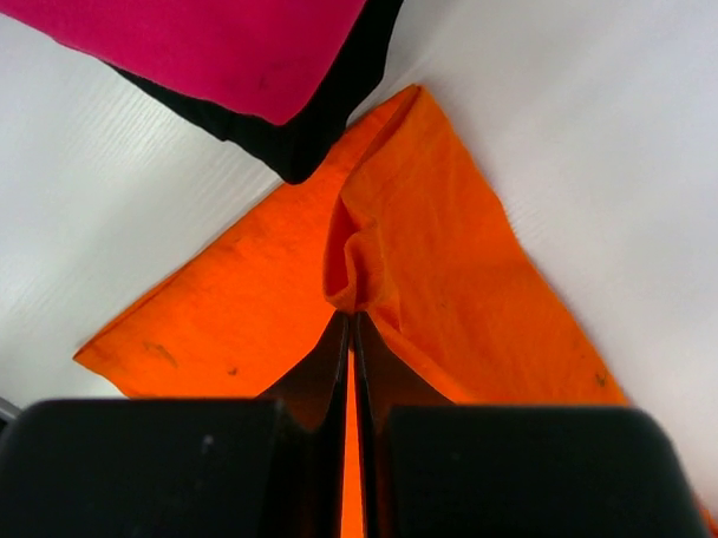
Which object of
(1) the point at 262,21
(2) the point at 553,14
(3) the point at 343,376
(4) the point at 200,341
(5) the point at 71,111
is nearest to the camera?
(3) the point at 343,376

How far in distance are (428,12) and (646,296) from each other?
20.9cm

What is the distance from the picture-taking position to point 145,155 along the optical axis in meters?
0.258

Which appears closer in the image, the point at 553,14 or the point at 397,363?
the point at 397,363

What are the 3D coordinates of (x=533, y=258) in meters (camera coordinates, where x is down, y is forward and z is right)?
(-0.006, 0.273, 0.103)

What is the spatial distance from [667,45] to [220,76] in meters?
0.208

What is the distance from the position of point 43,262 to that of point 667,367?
41.3 cm

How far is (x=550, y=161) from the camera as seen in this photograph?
24.6 cm

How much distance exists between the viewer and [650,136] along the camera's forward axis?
0.237 metres

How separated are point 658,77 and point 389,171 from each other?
0.139m

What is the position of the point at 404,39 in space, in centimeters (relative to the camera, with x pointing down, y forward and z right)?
(-11.1, 22.3, 2.2)

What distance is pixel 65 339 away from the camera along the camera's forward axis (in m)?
0.325

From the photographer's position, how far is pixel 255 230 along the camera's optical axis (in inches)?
10.83

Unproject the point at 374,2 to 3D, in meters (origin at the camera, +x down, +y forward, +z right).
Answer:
(-0.110, 0.190, 0.007)

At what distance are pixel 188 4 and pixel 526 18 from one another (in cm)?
15.8

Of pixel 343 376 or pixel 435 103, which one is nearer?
pixel 343 376

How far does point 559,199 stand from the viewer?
0.255 metres

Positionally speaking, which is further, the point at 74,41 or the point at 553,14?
the point at 553,14

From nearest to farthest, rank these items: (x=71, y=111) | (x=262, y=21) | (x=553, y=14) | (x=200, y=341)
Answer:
(x=262, y=21) < (x=553, y=14) < (x=71, y=111) < (x=200, y=341)

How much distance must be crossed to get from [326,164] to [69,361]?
244 millimetres

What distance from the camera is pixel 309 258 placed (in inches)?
11.09

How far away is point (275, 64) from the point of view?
0.484 ft

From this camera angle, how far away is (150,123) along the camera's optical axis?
0.249 m
